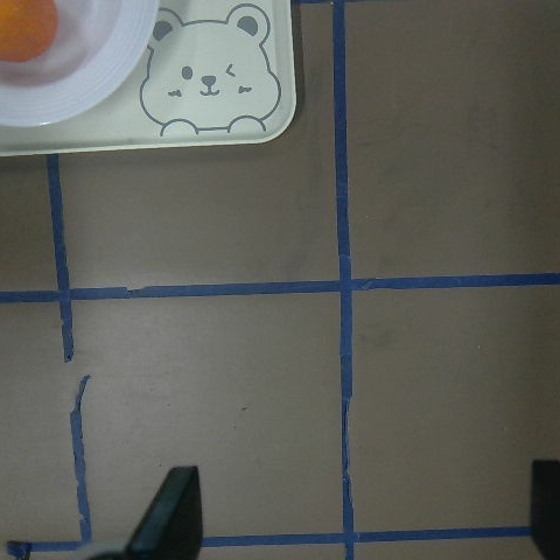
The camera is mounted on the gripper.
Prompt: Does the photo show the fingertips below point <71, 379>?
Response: Yes.

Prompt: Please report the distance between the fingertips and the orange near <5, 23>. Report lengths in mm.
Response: Around 418 mm to the orange near <5, 23>.

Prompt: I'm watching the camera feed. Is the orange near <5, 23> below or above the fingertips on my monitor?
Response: In the photo, the orange near <5, 23> is above the fingertips.

